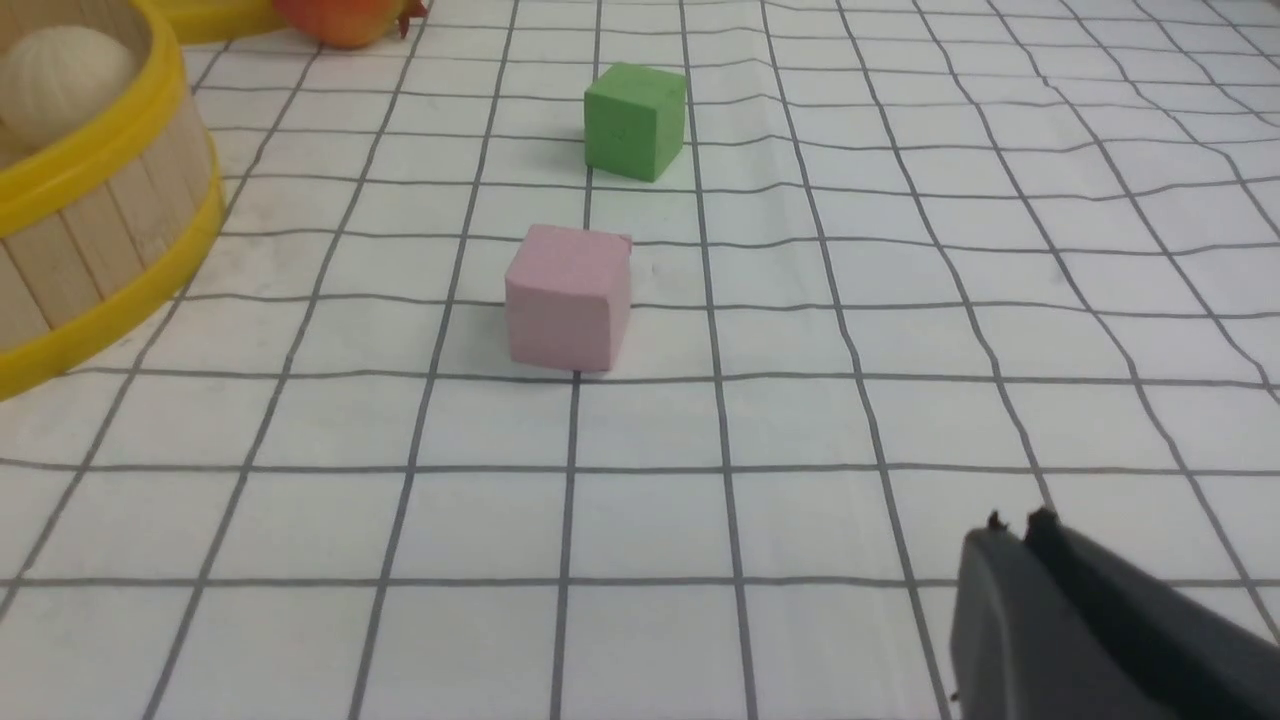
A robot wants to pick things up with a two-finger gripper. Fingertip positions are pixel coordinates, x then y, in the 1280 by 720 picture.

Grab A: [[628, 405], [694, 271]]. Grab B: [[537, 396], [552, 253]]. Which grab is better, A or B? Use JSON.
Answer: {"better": "B", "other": "slips"}

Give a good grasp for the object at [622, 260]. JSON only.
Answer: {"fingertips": [[488, 311], [658, 328]]}

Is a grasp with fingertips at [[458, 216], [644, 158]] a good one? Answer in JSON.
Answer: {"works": false, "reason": "finger_hits_object"}

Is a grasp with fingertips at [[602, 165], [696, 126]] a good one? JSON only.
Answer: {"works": true}

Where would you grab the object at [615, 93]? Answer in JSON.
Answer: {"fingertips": [[581, 124], [694, 153]]}

